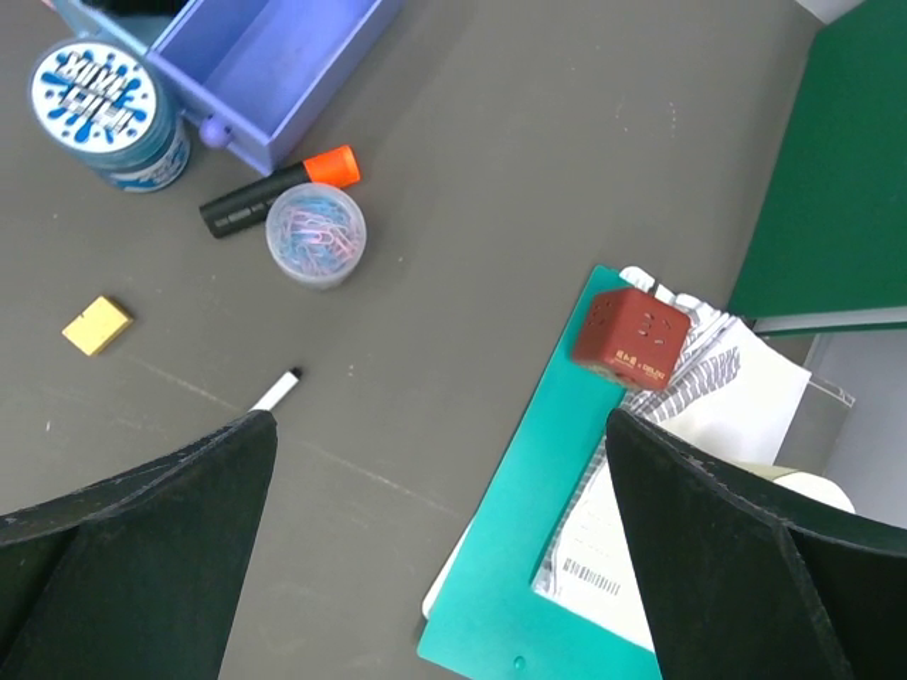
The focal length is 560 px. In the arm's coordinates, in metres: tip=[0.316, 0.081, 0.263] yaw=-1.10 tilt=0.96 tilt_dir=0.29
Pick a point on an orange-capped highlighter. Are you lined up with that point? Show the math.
Orange-capped highlighter: pixel (244, 208)
Going straight down, the gripper lands at: (357, 395)
Offset right in the picture ≈ -0.077 m
Offset up in the picture ≈ 0.121 m
Picture right, in the arm's axes = (cos(yaw), sin(yaw)) = (cos(-1.10), sin(-1.10)) = (0.454, -0.891)
Picture up, in the arm's axes = (-sin(yaw), cos(yaw)) = (0.891, 0.454)
Move = offset right × picture right + offset up × picture up = -0.077 × (0.454, -0.891) + 0.121 × (0.891, 0.454) = (0.073, 0.124) m
New position = tip + move = (0.316, 0.081) + (0.073, 0.124) = (0.389, 0.205) m
Distance to move = √(0.073² + 0.124²) = 0.144 m
Lined up (within 0.02 m)? 0.144 ≥ 0.02, so no
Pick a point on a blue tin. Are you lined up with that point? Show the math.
Blue tin: pixel (99, 102)
Going straight down, the gripper lands at: (357, 395)
Offset right in the picture ≈ -0.146 m
Offset up in the picture ≈ 0.157 m
Picture right, in the arm's axes = (cos(yaw), sin(yaw)) = (cos(-1.10), sin(-1.10)) = (0.454, -0.891)
Picture up, in the arm's axes = (-sin(yaw), cos(yaw)) = (0.891, 0.454)
Move = offset right × picture right + offset up × picture up = -0.146 × (0.454, -0.891) + 0.157 × (0.891, 0.454) = (0.074, 0.201) m
New position = tip + move = (0.316, 0.081) + (0.074, 0.201) = (0.390, 0.282) m
Distance to move = √(0.074² + 0.201²) = 0.214 m
Lined up (within 0.02 m)? 0.214 ≥ 0.02, so no
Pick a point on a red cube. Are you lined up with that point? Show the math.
Red cube: pixel (631, 339)
Going straight down, the gripper lands at: (357, 395)
Offset right in the picture ≈ 0.176 m
Offset up in the picture ≈ 0.039 m
Picture right, in the arm's axes = (cos(yaw), sin(yaw)) = (cos(-1.10), sin(-1.10)) = (0.454, -0.891)
Picture up, in the arm's axes = (-sin(yaw), cos(yaw)) = (0.891, 0.454)
Move = offset right × picture right + offset up × picture up = 0.176 × (0.454, -0.891) + 0.039 × (0.891, 0.454) = (0.115, -0.139) m
New position = tip + move = (0.316, 0.081) + (0.115, -0.139) = (0.431, -0.058) m
Distance to move = √(0.115² + (-0.139)²) = 0.180 m
Lined up (within 0.02 m)? 0.180 ≥ 0.02, so no
